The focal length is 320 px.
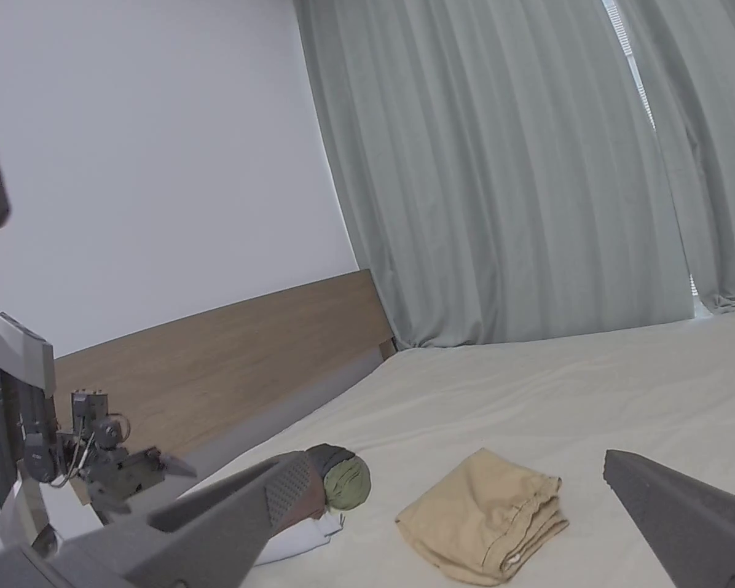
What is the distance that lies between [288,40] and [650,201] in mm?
2111

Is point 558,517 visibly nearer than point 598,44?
Yes

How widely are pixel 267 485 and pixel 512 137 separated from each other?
4.498 feet

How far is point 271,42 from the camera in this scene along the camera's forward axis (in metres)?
1.573

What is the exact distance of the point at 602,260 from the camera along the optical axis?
38.84 inches

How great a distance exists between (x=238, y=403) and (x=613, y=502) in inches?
44.42

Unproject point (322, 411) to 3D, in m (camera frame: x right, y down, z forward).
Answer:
(-0.180, 0.441, 1.194)

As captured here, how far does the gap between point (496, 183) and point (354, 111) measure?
87.1 centimetres

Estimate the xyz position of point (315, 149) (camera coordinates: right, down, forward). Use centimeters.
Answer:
(-31.2, -78.6, 171.3)

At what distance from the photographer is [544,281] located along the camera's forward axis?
1175 mm

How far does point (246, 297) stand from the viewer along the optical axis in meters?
1.287

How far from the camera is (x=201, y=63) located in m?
1.265

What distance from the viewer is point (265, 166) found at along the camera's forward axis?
4.811ft

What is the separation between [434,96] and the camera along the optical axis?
4.110ft

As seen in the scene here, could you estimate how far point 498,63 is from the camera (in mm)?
1062

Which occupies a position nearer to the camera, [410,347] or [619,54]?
[619,54]

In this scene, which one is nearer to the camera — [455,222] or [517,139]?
[517,139]

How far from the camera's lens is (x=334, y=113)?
1.617 m

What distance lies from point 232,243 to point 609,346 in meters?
1.484

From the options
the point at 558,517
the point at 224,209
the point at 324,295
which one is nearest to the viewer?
the point at 558,517

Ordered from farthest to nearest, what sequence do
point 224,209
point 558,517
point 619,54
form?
point 224,209 → point 619,54 → point 558,517

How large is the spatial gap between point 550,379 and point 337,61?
73.67 inches

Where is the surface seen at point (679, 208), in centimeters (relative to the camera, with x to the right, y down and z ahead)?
(106.8, -31.7, 75.0)
